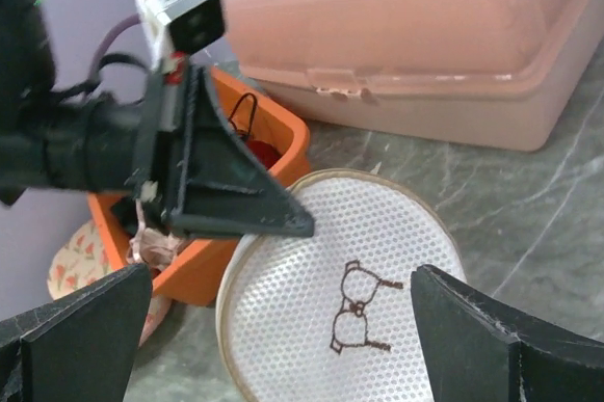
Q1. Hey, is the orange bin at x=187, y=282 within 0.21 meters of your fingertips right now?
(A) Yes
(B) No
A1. B

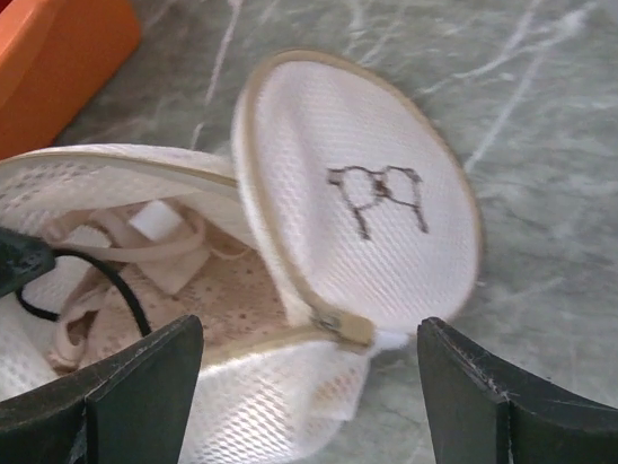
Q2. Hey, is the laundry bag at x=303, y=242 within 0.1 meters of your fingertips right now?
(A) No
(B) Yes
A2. B

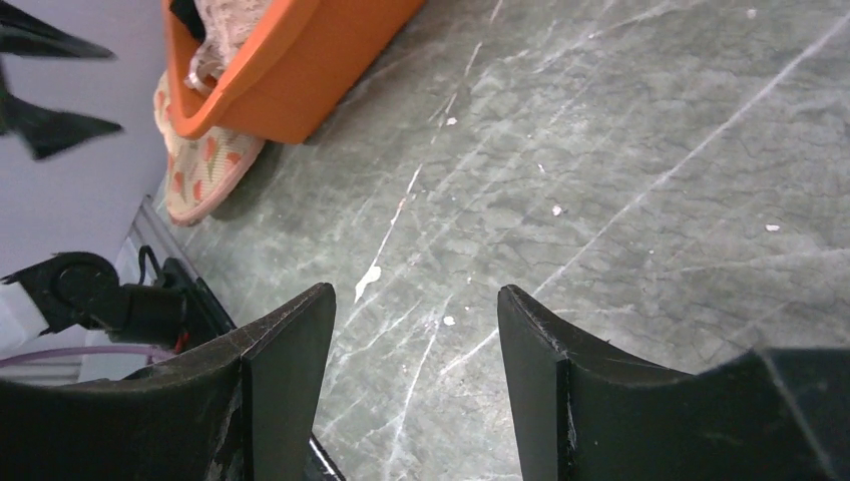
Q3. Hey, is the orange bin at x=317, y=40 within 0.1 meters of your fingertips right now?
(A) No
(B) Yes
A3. A

